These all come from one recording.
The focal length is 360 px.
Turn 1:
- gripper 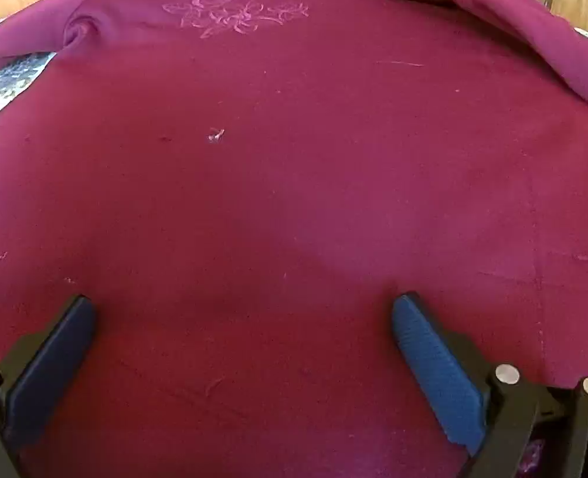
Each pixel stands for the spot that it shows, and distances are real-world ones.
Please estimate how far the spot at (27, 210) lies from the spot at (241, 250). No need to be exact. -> around 0.10 metres
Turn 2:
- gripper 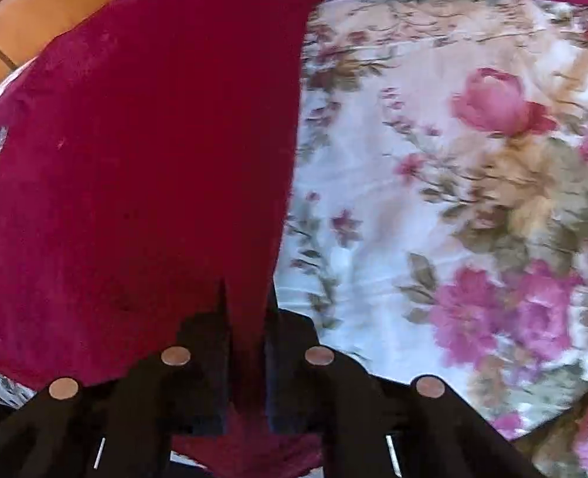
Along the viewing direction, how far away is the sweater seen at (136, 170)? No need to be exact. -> around 0.22 metres
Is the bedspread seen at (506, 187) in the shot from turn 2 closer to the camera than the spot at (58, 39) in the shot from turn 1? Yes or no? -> yes
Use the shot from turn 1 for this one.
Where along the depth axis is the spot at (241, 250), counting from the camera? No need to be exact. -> around 0.12 metres
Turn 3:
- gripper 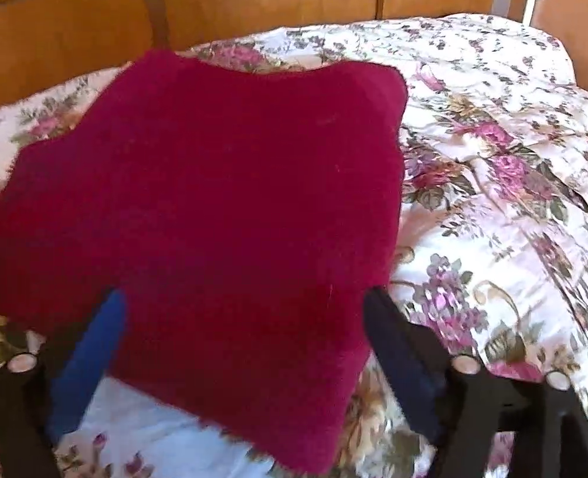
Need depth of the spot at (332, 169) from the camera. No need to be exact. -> around 0.16 metres
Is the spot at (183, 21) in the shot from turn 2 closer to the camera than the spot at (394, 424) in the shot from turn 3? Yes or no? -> no
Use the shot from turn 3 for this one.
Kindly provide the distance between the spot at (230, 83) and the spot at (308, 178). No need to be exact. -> around 0.09 metres
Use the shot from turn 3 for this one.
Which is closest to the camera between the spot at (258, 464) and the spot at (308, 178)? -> the spot at (258, 464)
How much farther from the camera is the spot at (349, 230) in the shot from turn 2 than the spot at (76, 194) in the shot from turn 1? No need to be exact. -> 0.04 metres
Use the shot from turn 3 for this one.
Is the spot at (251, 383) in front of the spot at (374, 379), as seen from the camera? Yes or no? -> yes
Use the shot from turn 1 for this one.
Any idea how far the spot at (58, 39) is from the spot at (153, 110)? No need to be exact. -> around 0.17 metres
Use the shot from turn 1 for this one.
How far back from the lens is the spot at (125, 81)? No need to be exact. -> around 0.18 metres
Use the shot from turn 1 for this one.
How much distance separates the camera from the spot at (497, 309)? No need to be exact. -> around 0.11 metres
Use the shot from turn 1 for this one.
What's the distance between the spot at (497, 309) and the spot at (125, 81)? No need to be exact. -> around 0.22 metres
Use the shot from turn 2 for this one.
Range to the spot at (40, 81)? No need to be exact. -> around 0.35 metres
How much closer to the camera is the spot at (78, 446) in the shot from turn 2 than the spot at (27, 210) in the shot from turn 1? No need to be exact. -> 0.07 metres
